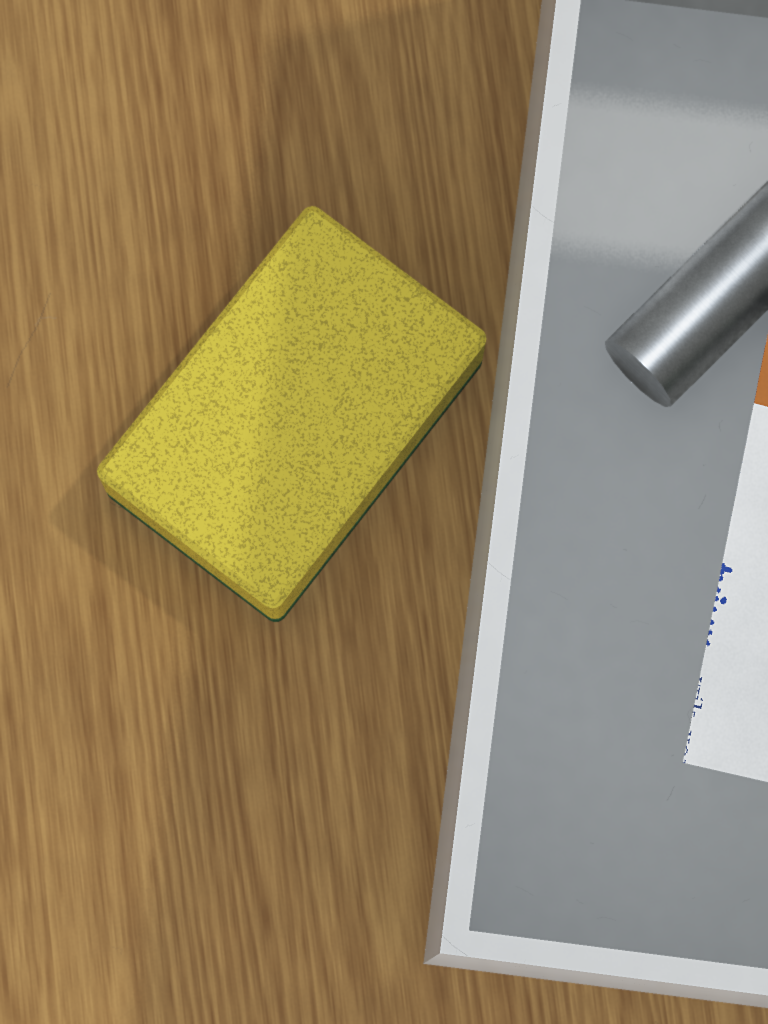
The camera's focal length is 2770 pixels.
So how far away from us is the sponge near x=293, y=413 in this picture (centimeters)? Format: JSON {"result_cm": 78.9}
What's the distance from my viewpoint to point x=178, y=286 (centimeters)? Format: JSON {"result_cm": 82.8}
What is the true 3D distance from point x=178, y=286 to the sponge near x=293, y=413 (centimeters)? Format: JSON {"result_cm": 6.6}
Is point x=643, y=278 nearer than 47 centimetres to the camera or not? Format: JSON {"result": false}
